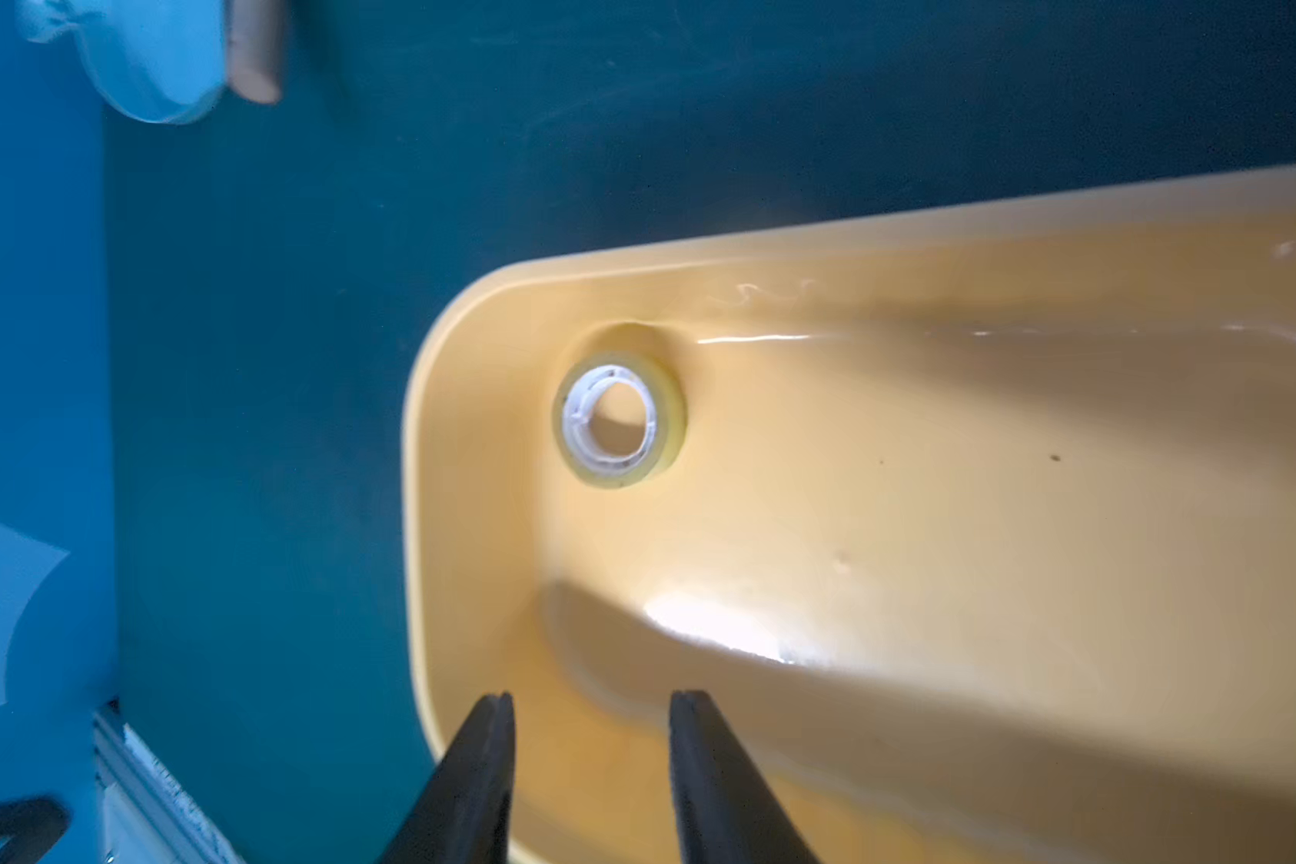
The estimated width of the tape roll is 4 centimetres.
